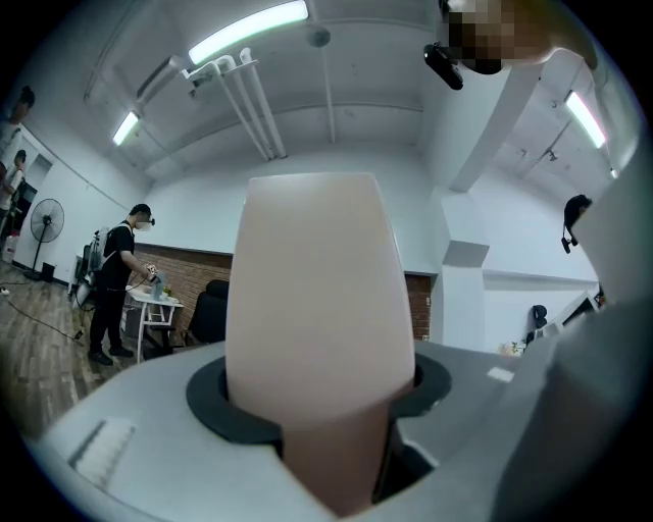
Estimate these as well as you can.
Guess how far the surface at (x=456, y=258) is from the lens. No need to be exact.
1.0 m
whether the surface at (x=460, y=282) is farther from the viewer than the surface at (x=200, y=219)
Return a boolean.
false
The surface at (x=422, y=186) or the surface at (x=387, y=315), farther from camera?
the surface at (x=422, y=186)
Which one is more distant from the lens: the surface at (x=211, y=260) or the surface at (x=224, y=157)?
the surface at (x=224, y=157)
